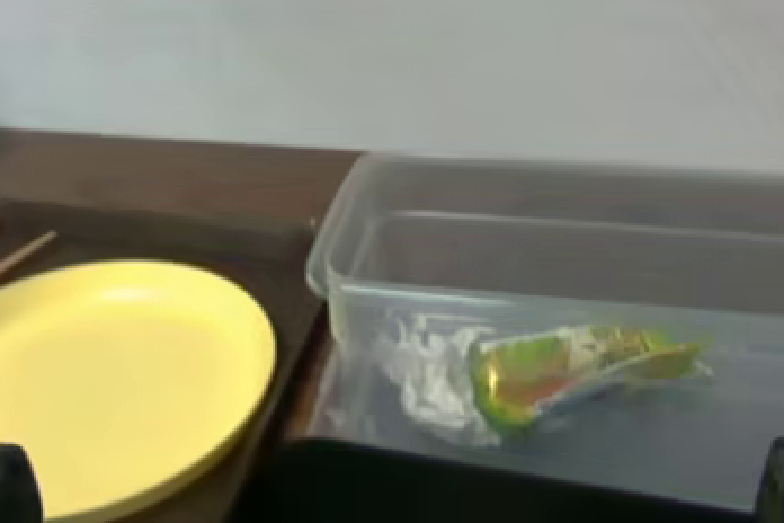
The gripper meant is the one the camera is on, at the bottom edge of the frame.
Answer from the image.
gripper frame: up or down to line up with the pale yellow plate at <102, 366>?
down
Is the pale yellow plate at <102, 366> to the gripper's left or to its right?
left
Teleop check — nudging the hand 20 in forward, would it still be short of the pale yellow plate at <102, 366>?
no
